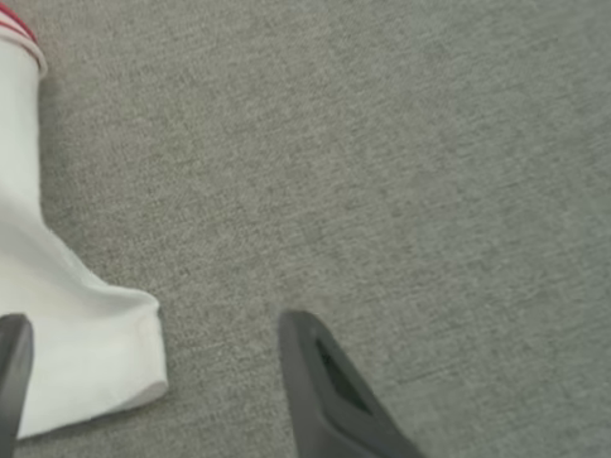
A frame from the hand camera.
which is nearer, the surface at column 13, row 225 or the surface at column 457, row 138 the surface at column 13, row 225
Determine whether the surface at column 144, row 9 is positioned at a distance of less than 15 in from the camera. yes
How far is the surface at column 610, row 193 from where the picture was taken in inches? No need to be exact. 6 in
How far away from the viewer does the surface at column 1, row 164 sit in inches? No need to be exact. 5 in
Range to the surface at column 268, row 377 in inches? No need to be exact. 5 in
